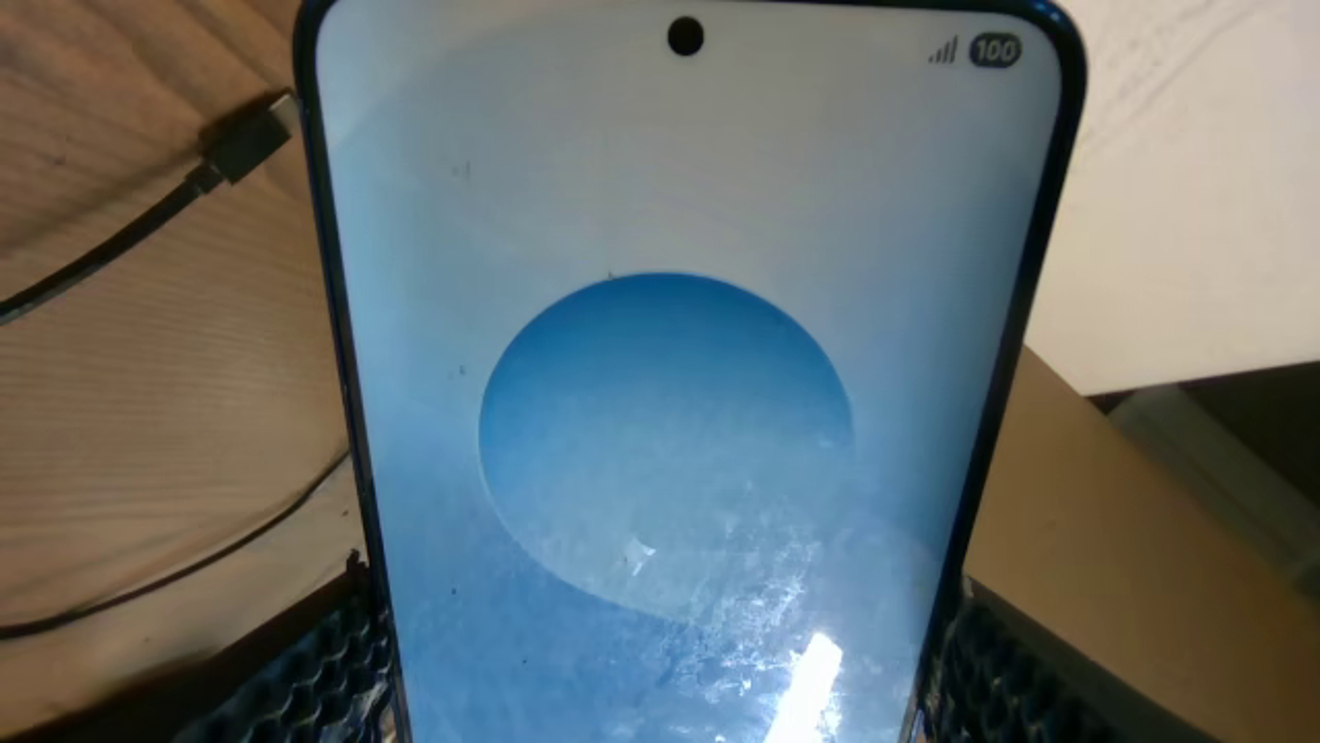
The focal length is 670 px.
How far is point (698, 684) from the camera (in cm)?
9.4
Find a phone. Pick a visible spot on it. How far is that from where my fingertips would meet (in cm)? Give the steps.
Where the fingertips would meet: pixel (658, 609), depth ≈ 9.5 cm
Phone: pixel (685, 209), depth ≈ 7.1 cm
Ahead = object depth − fingertip depth = 7.1 − 9.5 = -2.4 cm
Right of the fingertips ≈ 0.3 cm
Down from the fingertips ≈ -5.1 cm
Total distance = √(ahead² + right² + down²) = √((-2.4)² + 0.3² + (-5.1)²) = 5.6 cm
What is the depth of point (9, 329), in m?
0.186
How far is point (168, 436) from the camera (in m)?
0.268
